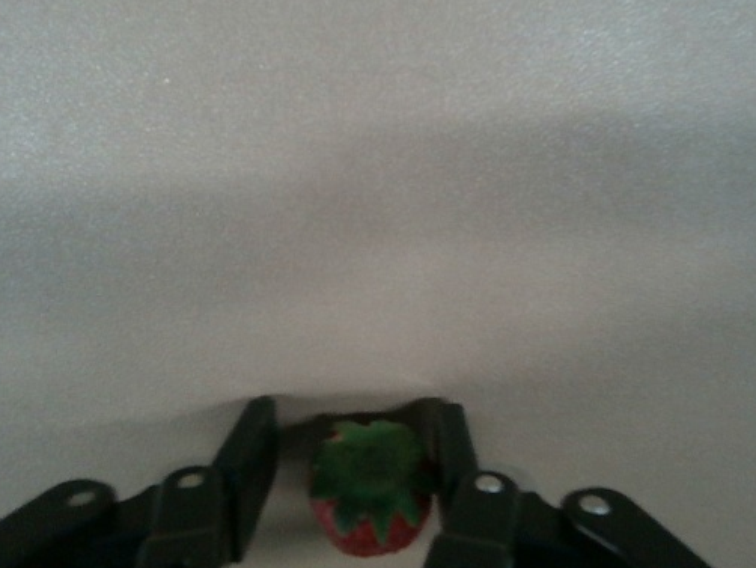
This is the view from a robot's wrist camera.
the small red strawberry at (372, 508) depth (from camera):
5 inches
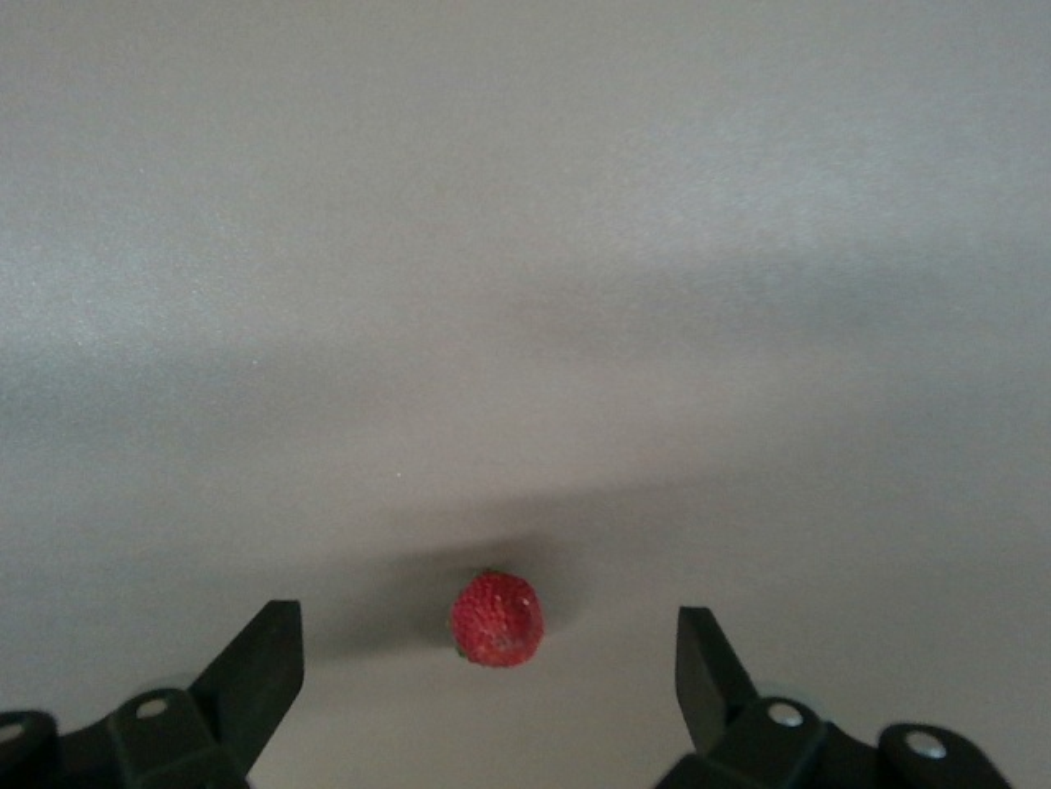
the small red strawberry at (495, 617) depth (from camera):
8 inches
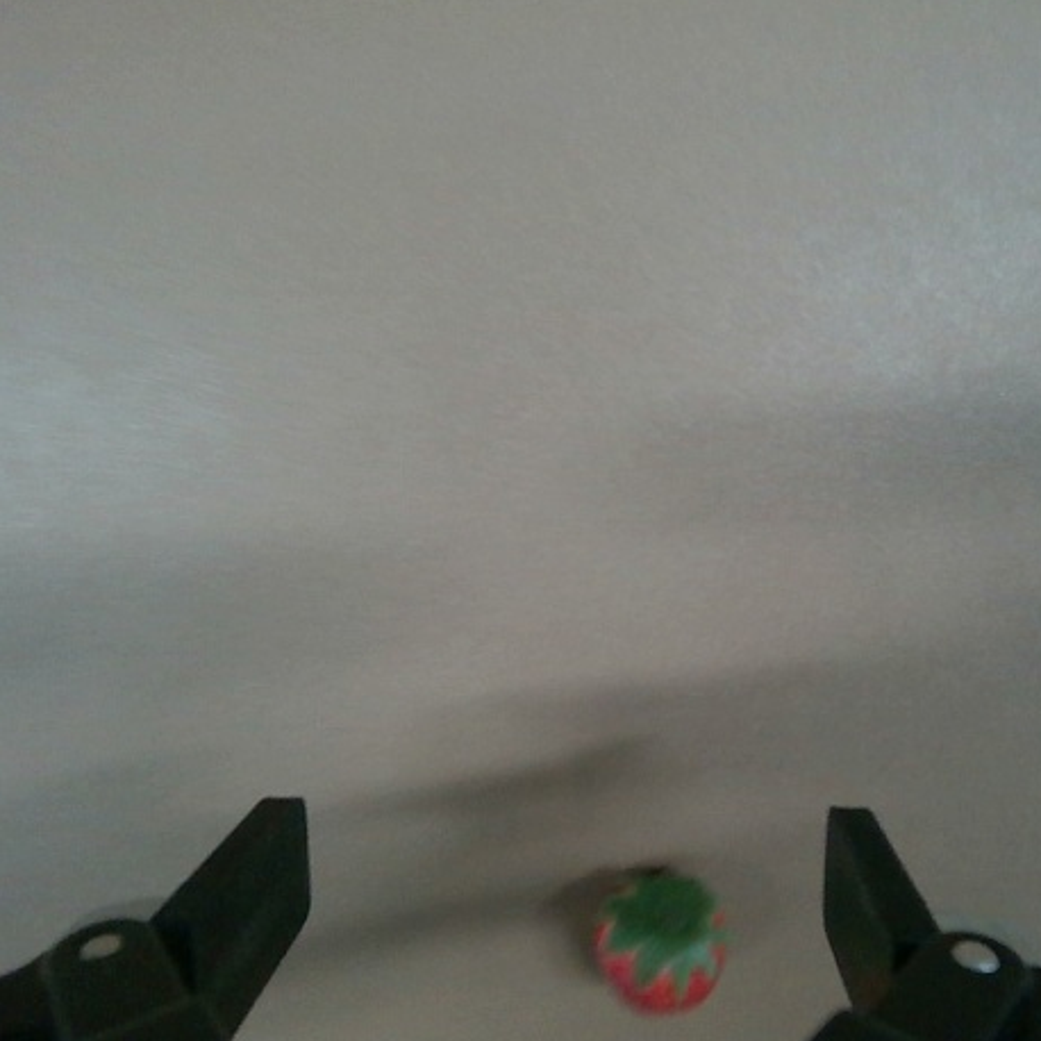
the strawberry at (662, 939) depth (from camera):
8 inches
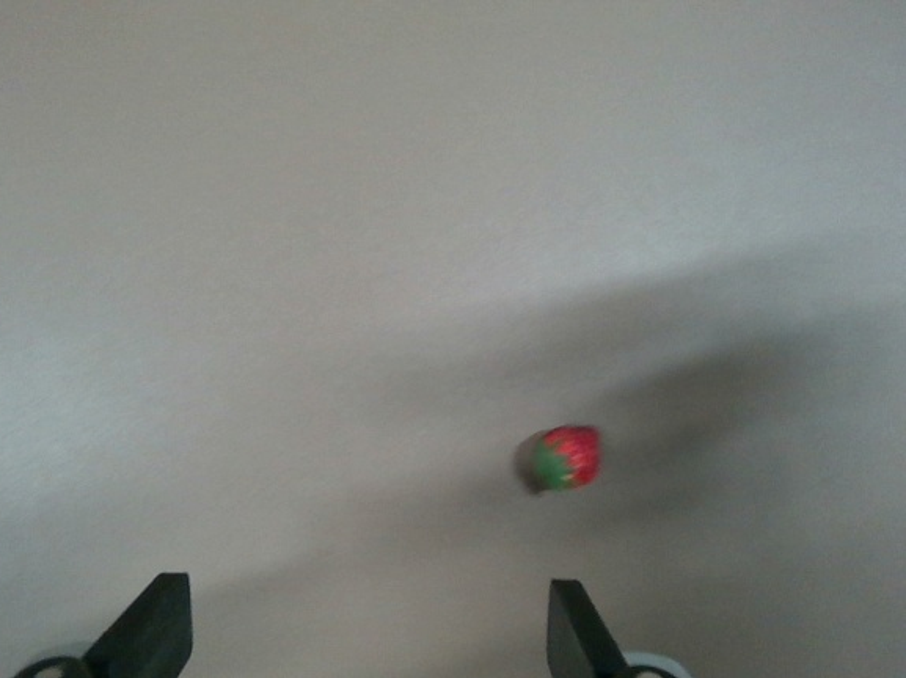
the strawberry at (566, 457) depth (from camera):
12 inches
